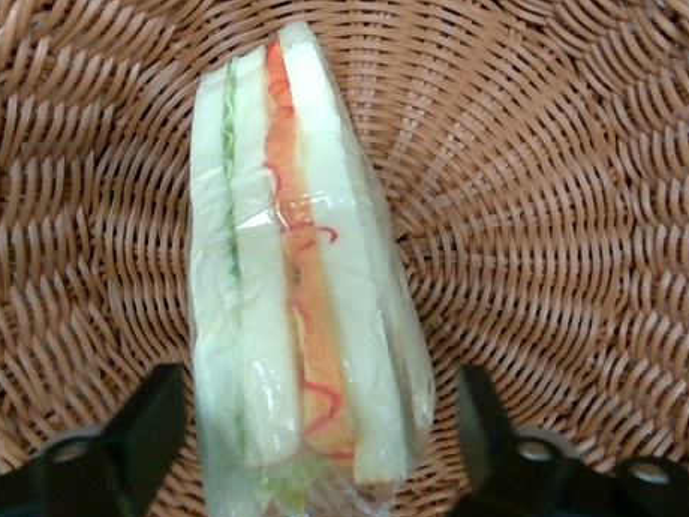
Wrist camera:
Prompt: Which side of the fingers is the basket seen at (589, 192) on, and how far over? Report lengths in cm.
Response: Just about 9.8 centimeters to the right.

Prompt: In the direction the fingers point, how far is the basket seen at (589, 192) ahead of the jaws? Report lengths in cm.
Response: The basket seen at (589, 192): 6.8 centimeters.

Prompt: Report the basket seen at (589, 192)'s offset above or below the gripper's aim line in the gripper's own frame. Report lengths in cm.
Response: The gripper should go 4.4 centimeters up.

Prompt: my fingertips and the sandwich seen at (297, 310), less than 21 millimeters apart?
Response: no

